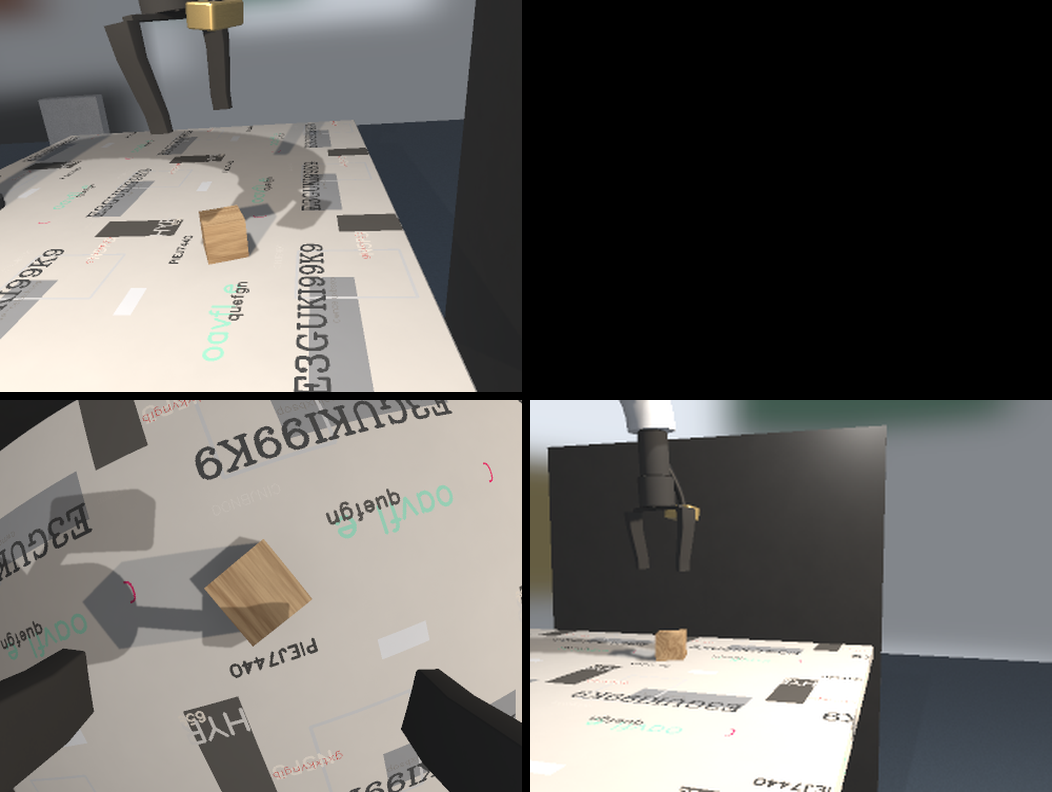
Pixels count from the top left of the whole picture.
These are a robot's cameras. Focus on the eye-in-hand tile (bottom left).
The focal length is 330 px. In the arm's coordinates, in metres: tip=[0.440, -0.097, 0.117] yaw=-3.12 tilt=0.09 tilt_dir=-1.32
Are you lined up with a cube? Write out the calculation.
Cube: pixel (258, 593)
Spot straight below the gripper: (256, 622)
Gap right in the picture ≈ 0.000 m
Gap up in the picture ≈ 0.019 m
Picture right, in the arm's axes = (cos(yaw), sin(yaw)) = (cos(-3.12), sin(-3.12)) = (-1.000, -0.022)
Picture up, in the arm's axes = (-sin(yaw), cos(yaw)) = (0.022, -1.000)
Move = gap right × picture right + gap up × picture up = 0.000 × (-1.000, -0.022) + 0.019 × (0.022, -1.000) = (0.000, -0.019) m
Target = tip + move = (0.440, -0.097) + (0.000, -0.019) = (0.440, -0.116) m
Length of the move = √(0.000² + (-0.019)²) = 0.019 m
Lined up (within 0.02 m)? 0.019 < 0.02, so yes
